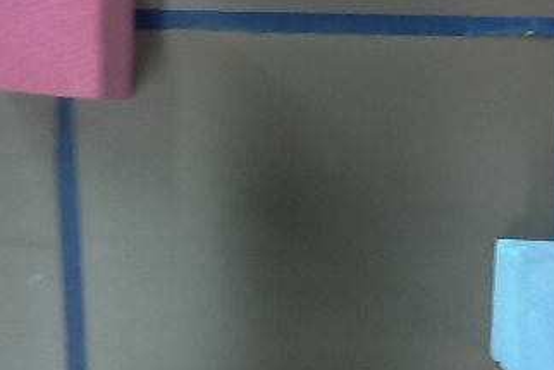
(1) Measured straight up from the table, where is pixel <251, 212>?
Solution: ~0 mm.
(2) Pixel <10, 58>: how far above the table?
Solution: ~72 mm.
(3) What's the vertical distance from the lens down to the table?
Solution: ~425 mm.
